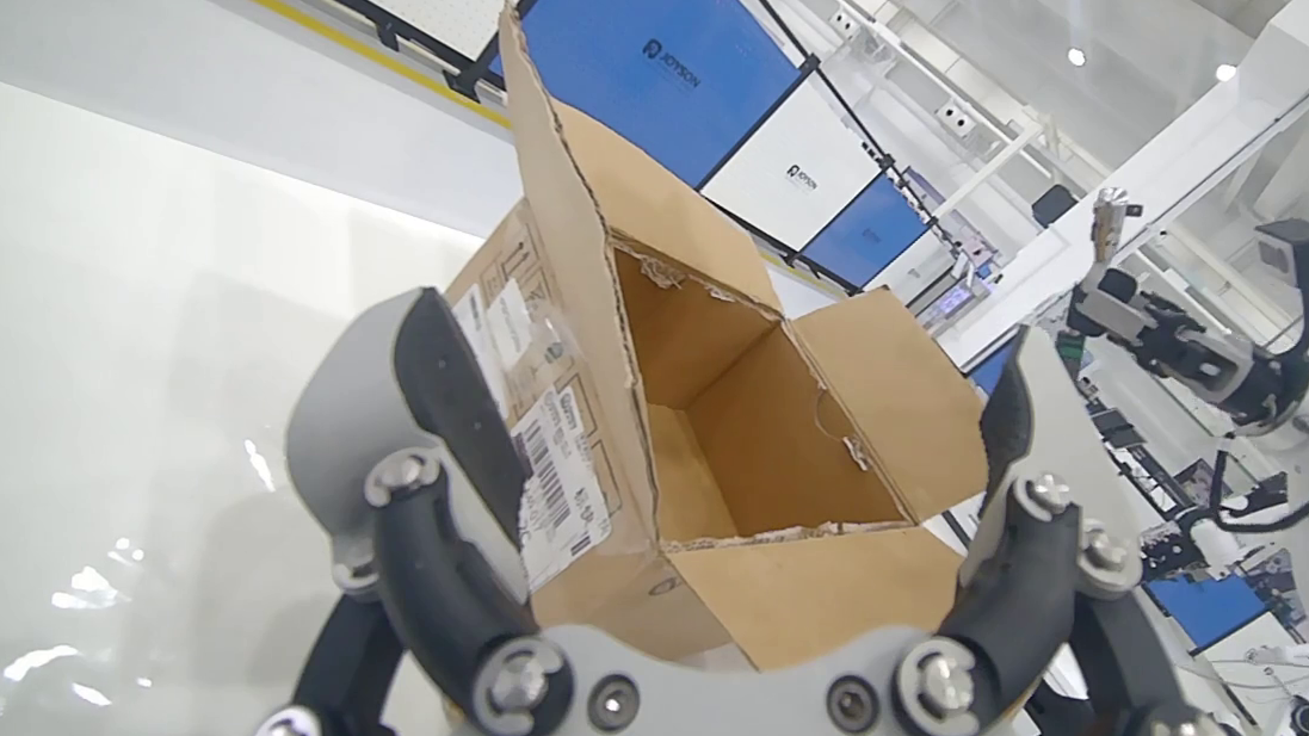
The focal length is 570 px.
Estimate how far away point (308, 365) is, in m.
0.339
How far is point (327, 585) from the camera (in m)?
0.267
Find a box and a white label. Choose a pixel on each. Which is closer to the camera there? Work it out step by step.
Box: at (754, 467), depth ≈ 55.3 cm
White label: at (563, 514), depth ≈ 25.4 cm
Depths: 25.4 < 55.3
Closer to the camera: white label
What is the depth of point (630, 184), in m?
0.476
